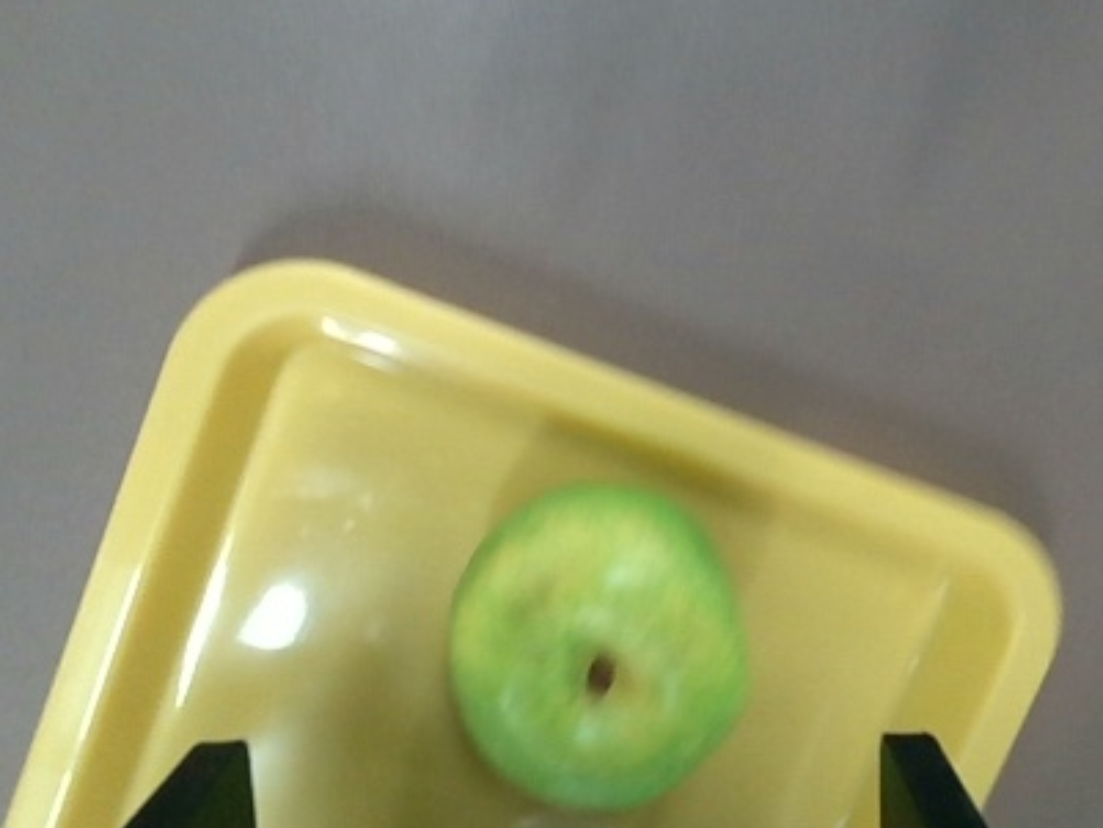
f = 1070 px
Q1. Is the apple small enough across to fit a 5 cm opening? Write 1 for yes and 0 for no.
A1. 0

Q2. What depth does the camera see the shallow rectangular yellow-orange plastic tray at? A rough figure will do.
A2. 30 cm.

